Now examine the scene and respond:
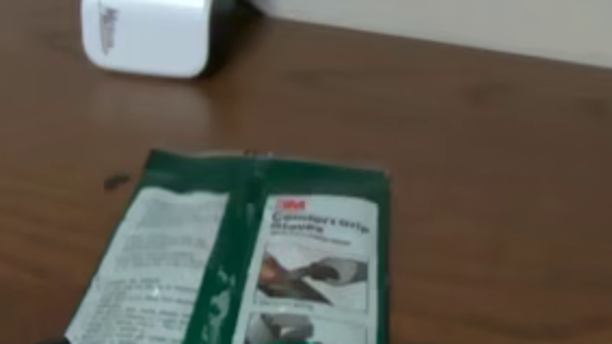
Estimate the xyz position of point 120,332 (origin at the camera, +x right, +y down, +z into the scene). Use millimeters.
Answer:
(-74, 65, 305)

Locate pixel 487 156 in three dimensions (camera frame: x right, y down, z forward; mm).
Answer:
(121, -10, 454)

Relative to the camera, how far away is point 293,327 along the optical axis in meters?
0.307

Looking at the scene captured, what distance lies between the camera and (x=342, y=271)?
340 millimetres

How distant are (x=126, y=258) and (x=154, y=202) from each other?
0.052 meters

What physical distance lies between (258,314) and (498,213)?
0.538 ft

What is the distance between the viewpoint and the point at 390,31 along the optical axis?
61.3 cm

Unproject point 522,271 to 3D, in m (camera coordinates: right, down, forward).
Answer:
(0.114, 0.053, 0.361)

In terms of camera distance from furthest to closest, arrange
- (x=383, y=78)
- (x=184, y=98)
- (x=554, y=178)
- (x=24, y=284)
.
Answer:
(x=383, y=78) → (x=184, y=98) → (x=554, y=178) → (x=24, y=284)

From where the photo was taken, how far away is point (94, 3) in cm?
50.9

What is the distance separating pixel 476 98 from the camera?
20.54 inches

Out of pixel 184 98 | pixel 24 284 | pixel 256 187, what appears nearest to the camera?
pixel 24 284

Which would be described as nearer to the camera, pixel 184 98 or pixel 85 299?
pixel 85 299

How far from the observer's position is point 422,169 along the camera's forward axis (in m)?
0.440

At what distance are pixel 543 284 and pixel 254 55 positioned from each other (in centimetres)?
30.7

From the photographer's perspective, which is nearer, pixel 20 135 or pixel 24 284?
pixel 24 284

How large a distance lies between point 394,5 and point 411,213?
0.855ft

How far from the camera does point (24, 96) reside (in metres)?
0.498

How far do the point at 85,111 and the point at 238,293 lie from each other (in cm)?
21.8

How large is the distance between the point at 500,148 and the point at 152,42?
0.254 m

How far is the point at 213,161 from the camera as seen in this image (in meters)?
0.427

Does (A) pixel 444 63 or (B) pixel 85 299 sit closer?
(B) pixel 85 299

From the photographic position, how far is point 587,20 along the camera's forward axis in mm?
561
